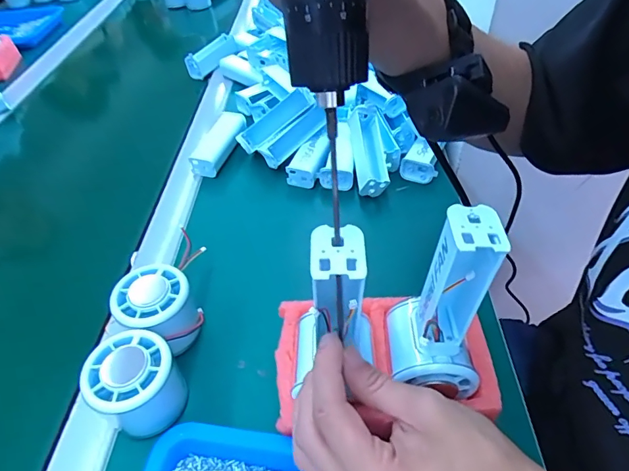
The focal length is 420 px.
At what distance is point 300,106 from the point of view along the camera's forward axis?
495mm

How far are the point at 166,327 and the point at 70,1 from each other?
1.23 meters

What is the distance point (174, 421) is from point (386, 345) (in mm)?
162

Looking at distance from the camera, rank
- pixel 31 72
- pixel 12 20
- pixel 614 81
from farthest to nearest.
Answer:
pixel 12 20, pixel 31 72, pixel 614 81

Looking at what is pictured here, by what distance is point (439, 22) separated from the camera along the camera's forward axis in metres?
0.23

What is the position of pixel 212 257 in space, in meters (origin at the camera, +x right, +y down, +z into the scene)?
(-0.103, 0.022, 0.430)

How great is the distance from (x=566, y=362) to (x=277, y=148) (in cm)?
36.7

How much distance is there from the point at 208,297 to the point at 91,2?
46.33 inches

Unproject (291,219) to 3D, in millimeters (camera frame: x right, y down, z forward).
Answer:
(-26, -18, 481)

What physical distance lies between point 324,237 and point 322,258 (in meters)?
0.01

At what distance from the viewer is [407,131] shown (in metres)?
0.50

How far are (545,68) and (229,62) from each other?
508 millimetres

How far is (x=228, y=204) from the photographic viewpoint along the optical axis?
1.595 feet

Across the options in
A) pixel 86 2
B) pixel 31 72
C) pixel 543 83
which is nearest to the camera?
pixel 543 83

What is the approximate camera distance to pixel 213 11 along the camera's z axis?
1055 millimetres

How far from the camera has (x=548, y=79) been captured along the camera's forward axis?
29.5 cm

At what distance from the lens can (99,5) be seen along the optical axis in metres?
1.18

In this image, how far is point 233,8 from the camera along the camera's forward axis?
113.4 centimetres

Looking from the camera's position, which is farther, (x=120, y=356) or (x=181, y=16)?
(x=181, y=16)

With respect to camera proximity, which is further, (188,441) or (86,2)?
(86,2)

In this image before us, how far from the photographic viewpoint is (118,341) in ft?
0.97

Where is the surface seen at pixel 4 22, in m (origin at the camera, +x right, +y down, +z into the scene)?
(-0.722, -0.498, 0.990)

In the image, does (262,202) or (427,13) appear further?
(262,202)
